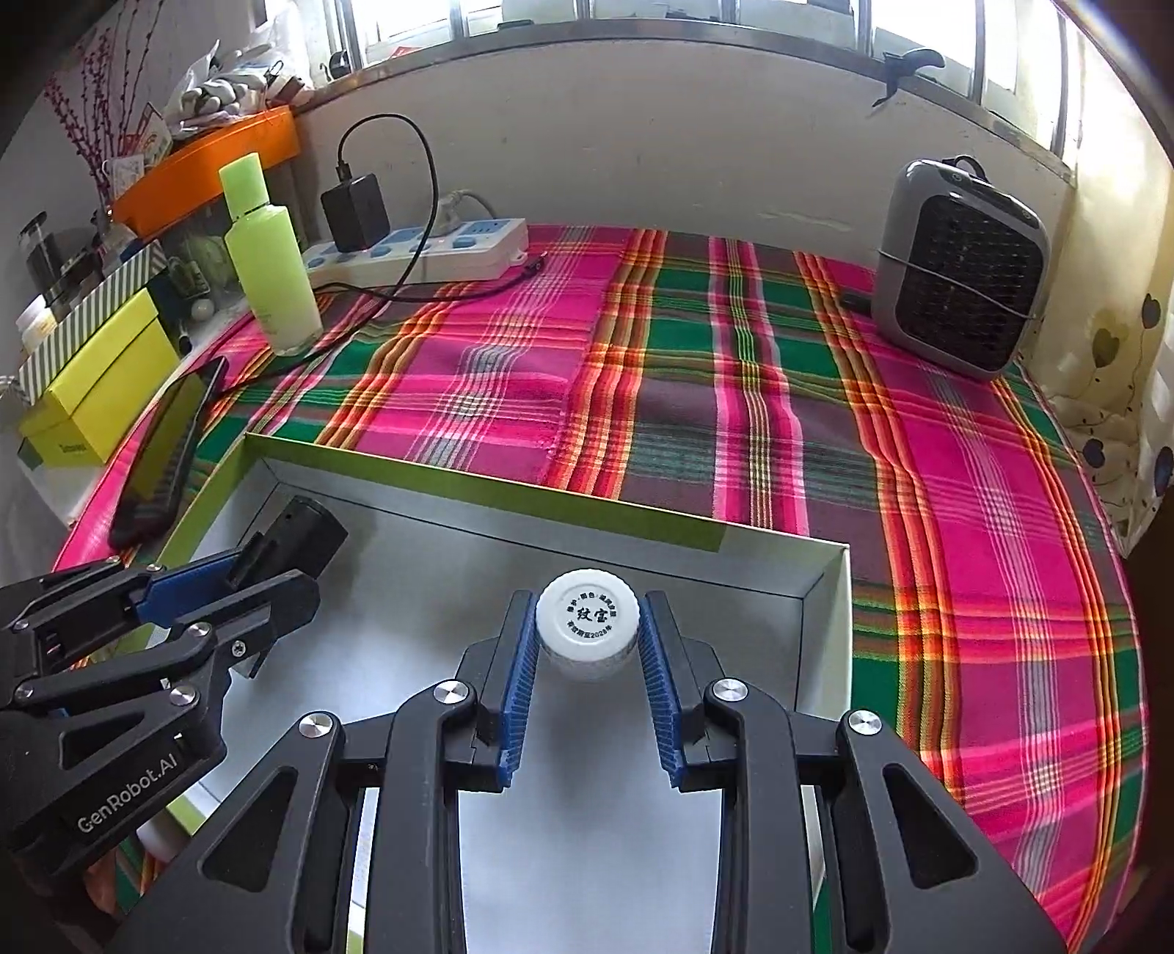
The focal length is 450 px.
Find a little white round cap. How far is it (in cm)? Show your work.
Position in the image: (588, 614)
Endpoints: (588, 569), (588, 678)
Size in pixels = 678 − 569 = 109 px
Physical size ≈ 2.9 cm
Distance from the camera = focal length × physical size / size in pixels = 450 × 2.9 / 109 = 12.0 cm
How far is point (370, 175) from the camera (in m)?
0.289
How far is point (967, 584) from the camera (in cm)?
13.5
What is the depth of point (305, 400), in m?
0.227
